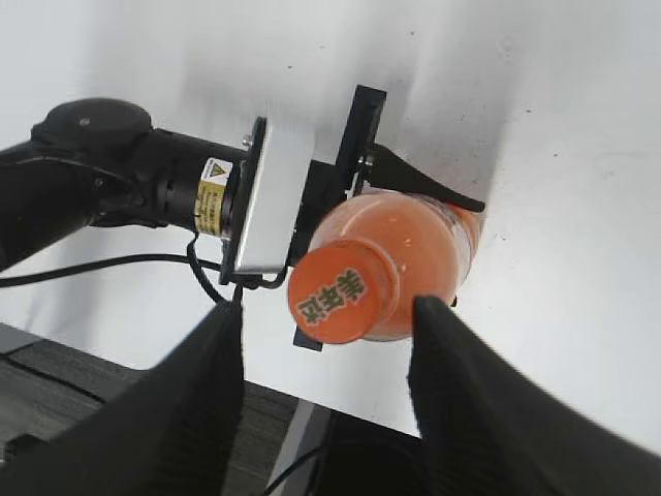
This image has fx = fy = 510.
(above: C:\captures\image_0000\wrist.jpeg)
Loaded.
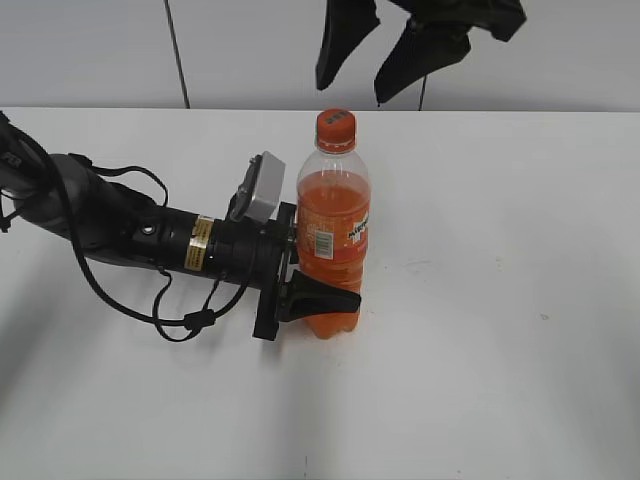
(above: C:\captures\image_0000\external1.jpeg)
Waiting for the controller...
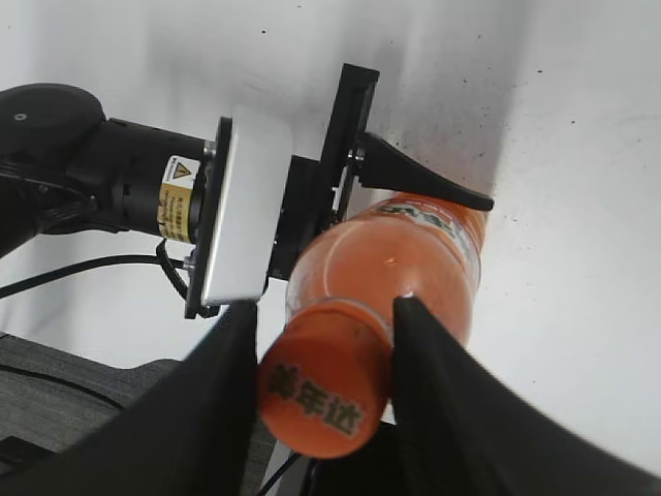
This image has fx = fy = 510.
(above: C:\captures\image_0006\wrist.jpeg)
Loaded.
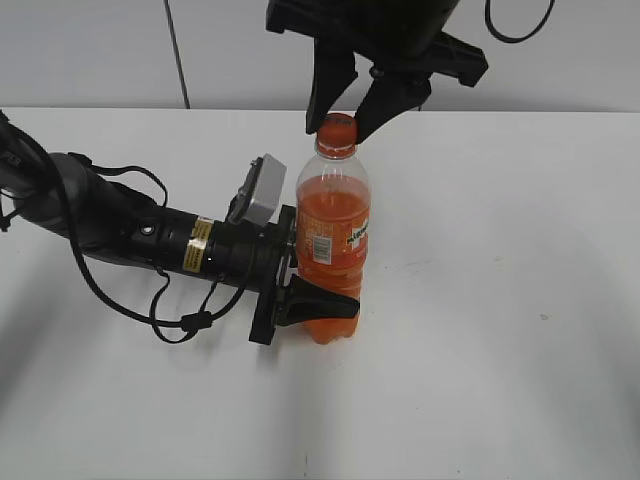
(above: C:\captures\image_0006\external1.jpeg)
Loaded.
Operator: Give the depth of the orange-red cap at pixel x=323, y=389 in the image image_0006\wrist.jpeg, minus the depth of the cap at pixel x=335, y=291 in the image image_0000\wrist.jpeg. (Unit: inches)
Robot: -1.5
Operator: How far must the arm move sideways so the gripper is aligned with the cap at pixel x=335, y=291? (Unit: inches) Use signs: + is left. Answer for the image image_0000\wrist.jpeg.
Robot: -0.1
